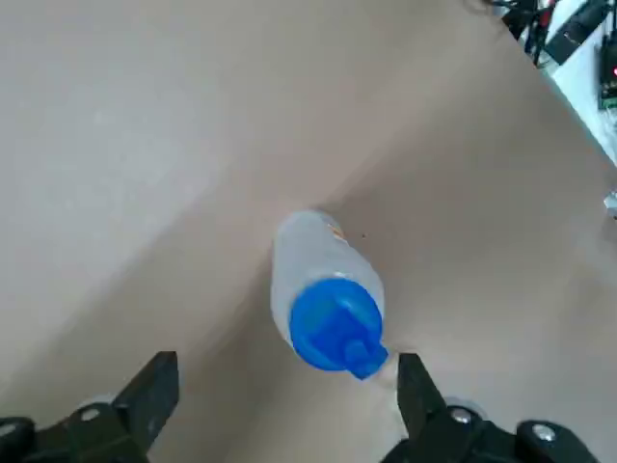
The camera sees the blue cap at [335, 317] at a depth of 23.9 cm.
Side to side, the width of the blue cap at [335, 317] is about 5.9 cm.
